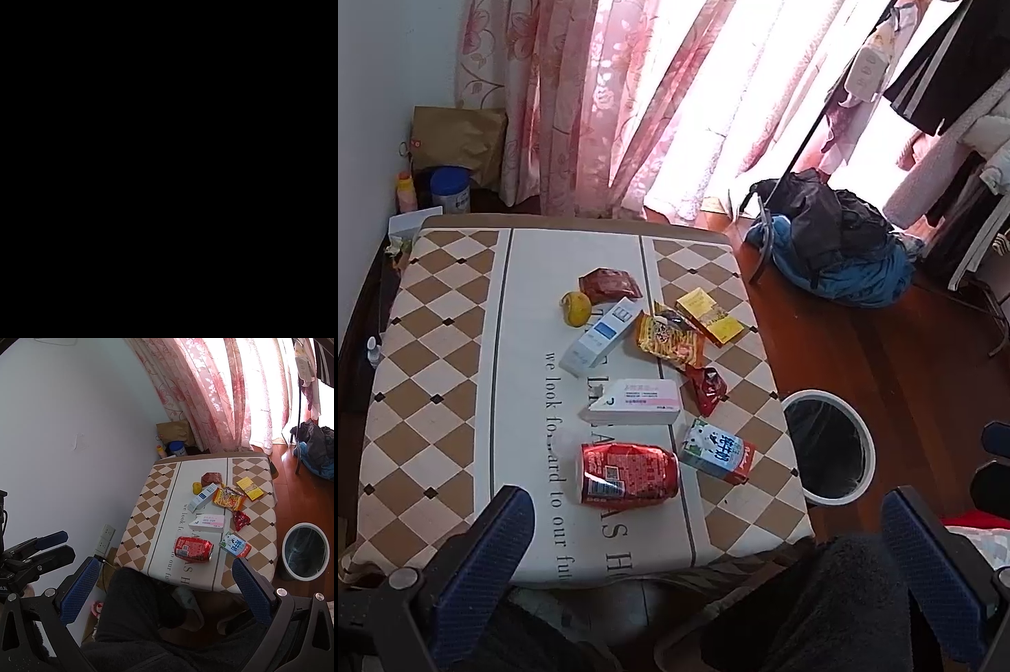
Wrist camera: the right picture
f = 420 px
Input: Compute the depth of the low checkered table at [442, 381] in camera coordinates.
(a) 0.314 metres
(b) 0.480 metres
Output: (b) 0.480 metres
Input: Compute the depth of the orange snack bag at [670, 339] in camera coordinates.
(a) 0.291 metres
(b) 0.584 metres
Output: (b) 0.584 metres
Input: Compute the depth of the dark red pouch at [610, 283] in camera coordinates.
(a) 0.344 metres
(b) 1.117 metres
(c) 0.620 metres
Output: (c) 0.620 metres
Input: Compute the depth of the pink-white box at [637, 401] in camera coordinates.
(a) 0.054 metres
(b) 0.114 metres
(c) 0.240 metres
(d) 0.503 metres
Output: (d) 0.503 metres
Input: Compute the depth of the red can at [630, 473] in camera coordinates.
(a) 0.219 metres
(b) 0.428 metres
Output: (b) 0.428 metres
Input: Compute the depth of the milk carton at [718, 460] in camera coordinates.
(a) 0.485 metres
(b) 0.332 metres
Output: (a) 0.485 metres
